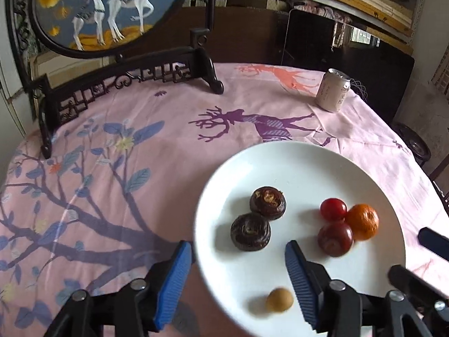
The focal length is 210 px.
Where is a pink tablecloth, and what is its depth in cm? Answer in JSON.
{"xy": [99, 178], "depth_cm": 25.0}
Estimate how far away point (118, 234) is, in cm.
20.7
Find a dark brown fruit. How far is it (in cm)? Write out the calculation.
Position in the image: (250, 231)
Edges: (230, 231), (271, 231)
Span in pixels = 271 - 230 = 41 px
True span: about 4.0 cm
Distance from the camera = focal length * true span / span in pixels = 210 * 4.0 / 41 = 20.5 cm
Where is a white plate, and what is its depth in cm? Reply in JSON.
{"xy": [292, 164], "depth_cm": 27.7}
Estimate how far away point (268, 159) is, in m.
0.269
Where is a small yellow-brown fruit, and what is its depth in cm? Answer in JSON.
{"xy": [280, 300], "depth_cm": 16.1}
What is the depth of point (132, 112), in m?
0.343
